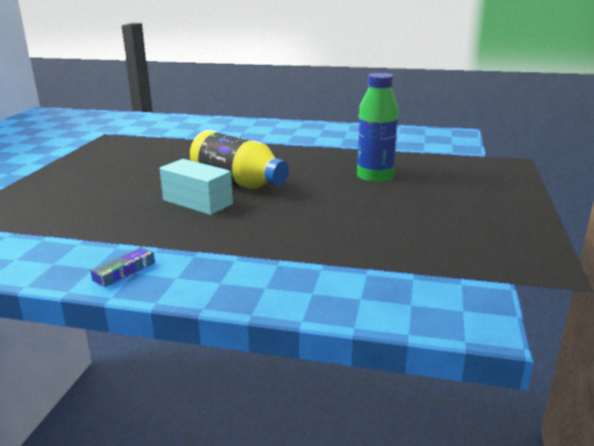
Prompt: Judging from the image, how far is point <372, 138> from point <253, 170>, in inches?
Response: 6 in

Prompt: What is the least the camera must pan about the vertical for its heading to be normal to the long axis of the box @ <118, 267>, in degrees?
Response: 52 degrees

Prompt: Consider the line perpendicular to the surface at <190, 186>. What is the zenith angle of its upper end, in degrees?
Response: 90 degrees

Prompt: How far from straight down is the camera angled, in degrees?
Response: 65 degrees

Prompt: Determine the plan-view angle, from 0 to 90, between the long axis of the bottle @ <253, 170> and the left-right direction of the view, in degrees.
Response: 39 degrees

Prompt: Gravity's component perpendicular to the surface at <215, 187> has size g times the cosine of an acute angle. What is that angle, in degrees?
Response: 90 degrees

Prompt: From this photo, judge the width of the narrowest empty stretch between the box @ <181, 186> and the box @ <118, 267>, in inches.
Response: 4 in

